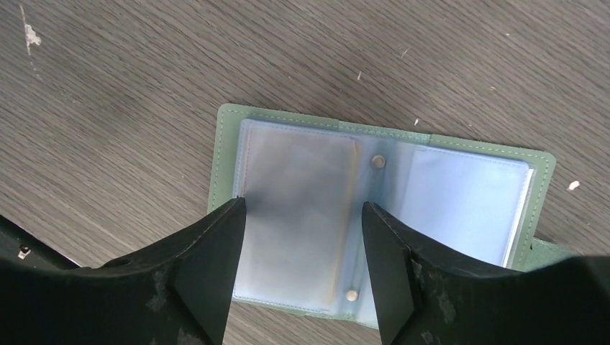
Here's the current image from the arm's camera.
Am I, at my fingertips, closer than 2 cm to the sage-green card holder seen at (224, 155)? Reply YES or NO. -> NO
